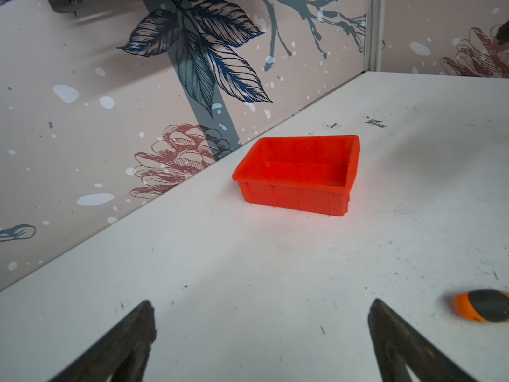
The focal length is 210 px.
Width-wise, the red bin @ (297, 173) comes in at 13.7 centimetres.
The span of the red bin @ (297, 173) along its longest direction is 19.8 centimetres.
The camera sees the screwdriver @ (484, 305) at a depth of 19.1 centimetres.
